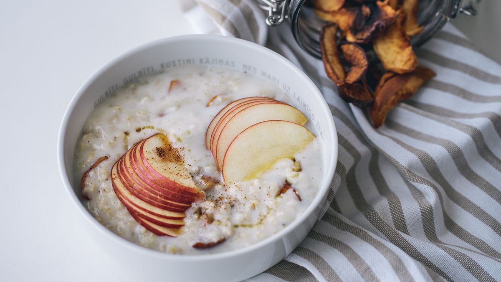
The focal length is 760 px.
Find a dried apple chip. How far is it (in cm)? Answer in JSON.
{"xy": [396, 91], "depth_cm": 50.8}
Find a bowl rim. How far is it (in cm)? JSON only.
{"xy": [197, 257], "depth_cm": 39.2}
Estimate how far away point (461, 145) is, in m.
0.500
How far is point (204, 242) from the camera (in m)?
0.414
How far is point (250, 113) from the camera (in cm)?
45.5
